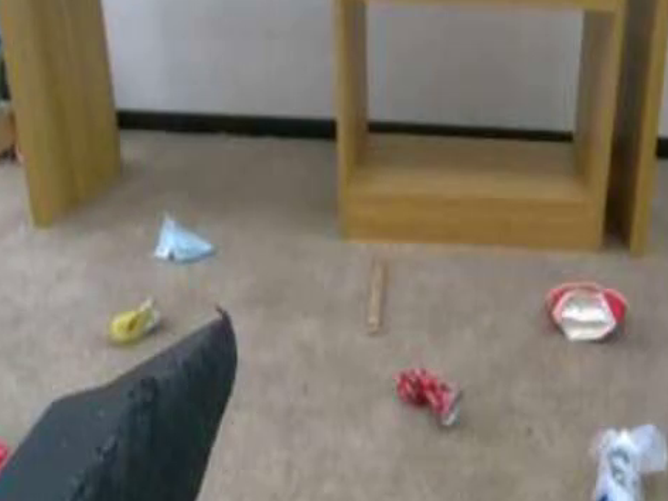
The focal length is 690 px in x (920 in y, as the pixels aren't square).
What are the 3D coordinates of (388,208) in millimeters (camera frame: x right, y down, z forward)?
(122, -68, 1508)

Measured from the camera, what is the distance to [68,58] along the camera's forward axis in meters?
1.76

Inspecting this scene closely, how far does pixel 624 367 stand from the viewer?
1.08 m

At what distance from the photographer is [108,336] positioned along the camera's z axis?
126.2 centimetres

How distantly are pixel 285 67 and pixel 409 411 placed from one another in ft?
4.20

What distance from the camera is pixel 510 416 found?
1.00 m

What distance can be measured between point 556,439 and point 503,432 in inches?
3.13

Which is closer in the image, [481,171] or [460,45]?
[481,171]

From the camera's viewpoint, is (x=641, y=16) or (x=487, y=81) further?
(x=487, y=81)

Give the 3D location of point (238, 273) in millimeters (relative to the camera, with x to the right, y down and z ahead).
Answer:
(-185, 38, 1436)

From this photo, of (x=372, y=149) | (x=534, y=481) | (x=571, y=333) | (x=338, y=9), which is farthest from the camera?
(x=372, y=149)

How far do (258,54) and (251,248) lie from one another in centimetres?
74.9

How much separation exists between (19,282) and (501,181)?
3.270 feet

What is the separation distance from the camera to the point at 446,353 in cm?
115.6

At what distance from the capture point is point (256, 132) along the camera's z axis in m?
2.20

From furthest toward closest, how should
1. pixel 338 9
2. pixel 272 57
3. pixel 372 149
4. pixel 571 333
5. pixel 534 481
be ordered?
pixel 272 57
pixel 372 149
pixel 338 9
pixel 571 333
pixel 534 481

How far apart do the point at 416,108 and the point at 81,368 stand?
119.5 cm

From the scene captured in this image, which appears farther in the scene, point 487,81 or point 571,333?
point 487,81

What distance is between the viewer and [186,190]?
1836 mm

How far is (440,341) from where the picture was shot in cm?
118.3

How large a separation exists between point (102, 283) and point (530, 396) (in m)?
0.85

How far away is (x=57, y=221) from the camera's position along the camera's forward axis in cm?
168.6

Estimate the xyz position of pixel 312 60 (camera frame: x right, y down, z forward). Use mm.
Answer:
(-54, -420, 2120)
